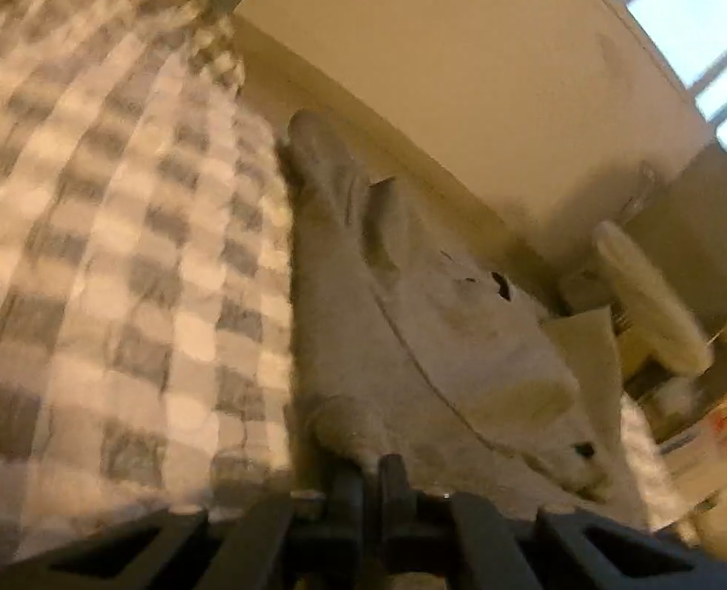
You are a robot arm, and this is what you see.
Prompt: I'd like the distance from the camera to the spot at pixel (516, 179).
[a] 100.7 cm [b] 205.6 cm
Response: b

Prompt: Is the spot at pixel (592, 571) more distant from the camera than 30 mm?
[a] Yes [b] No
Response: a

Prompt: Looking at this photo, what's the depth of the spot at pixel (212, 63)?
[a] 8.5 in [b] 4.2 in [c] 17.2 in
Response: c

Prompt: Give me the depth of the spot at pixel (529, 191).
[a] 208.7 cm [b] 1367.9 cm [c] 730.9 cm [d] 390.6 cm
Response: a

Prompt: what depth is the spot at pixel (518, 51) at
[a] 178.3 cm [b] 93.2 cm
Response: a

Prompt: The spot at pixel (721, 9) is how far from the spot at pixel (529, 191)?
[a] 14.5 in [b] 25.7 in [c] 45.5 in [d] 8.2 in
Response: c

